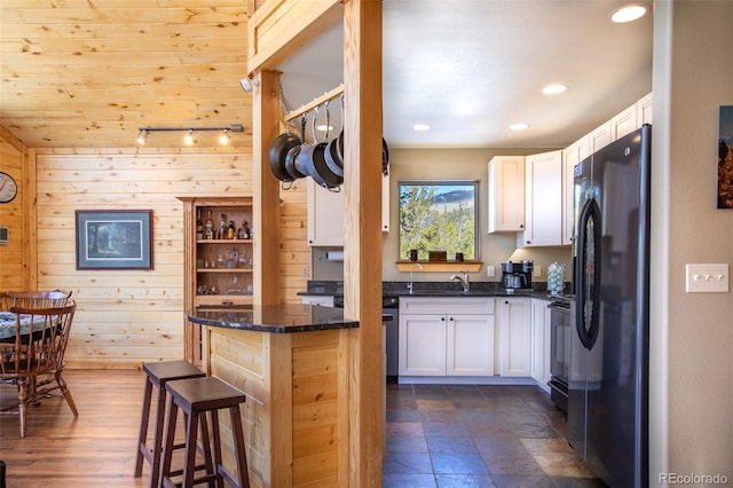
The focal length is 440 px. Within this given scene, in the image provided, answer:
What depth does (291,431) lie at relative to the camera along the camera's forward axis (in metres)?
1.87

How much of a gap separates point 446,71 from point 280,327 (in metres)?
1.98

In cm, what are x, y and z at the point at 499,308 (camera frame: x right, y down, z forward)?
(125, 61, 409)

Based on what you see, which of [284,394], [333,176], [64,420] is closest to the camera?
[284,394]

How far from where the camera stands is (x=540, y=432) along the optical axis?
3004 millimetres

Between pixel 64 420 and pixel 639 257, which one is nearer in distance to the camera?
pixel 639 257

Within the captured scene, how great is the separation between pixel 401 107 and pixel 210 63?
1.67 metres

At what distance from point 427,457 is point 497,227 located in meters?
2.51

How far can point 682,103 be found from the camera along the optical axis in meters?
1.83

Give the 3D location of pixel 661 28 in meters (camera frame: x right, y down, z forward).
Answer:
(1.27, -0.93, 1.88)

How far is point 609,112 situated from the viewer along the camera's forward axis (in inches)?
141

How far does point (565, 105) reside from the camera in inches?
135

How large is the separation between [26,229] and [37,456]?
3.07m

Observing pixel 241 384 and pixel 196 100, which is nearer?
pixel 241 384

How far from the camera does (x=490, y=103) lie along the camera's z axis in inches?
134

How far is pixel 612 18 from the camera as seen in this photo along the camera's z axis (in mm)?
2158

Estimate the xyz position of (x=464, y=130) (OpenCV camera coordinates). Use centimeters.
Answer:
(92, -107, 412)

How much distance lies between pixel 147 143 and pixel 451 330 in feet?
12.2

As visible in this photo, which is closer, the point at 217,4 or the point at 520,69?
the point at 520,69

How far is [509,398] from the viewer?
3734 millimetres

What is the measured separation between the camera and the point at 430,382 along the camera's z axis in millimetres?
4145

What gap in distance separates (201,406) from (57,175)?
172 inches

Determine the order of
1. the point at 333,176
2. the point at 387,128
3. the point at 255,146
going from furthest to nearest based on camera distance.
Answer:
the point at 387,128
the point at 255,146
the point at 333,176
